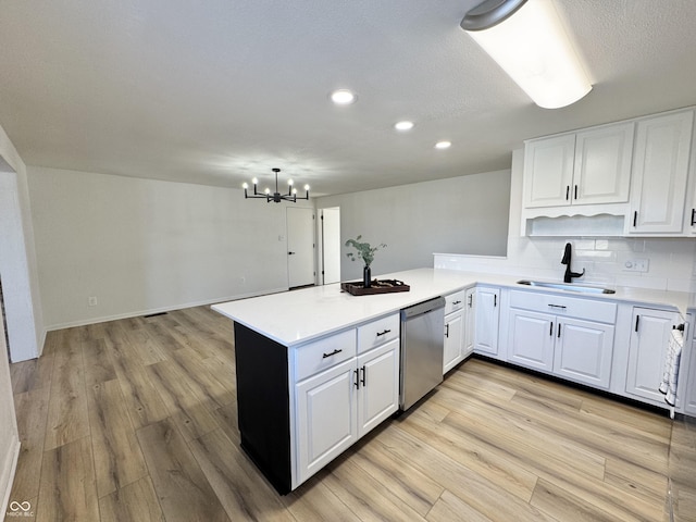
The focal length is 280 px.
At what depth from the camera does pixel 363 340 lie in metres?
1.74

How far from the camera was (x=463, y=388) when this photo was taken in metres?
2.50

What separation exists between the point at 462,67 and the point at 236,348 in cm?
210

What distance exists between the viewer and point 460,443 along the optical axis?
1.86 metres

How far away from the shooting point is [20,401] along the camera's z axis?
2.30m

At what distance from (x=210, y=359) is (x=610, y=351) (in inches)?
144

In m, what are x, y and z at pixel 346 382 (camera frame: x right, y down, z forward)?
(-0.01, 0.70, 1.64)

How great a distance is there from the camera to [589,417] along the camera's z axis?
2105 mm

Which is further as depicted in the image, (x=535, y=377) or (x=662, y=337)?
(x=535, y=377)

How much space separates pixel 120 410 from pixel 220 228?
371 cm

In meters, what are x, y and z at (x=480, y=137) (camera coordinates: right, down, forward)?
(1.24, -1.16, 2.67)

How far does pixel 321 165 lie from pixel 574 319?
10.2ft

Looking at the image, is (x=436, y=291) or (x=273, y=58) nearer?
(x=273, y=58)

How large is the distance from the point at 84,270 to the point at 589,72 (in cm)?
580

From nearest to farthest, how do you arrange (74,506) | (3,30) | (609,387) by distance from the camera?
(3,30) < (74,506) < (609,387)

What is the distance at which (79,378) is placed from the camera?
267 centimetres

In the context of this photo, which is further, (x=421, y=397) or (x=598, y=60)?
(x=421, y=397)

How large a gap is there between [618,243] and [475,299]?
1.34m

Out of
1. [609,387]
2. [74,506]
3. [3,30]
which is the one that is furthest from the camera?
[609,387]

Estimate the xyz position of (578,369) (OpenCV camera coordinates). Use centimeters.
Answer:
(192, 91, 238)

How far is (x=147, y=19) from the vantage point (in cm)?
116

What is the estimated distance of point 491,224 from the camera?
4.19 metres

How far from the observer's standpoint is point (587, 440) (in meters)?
1.87
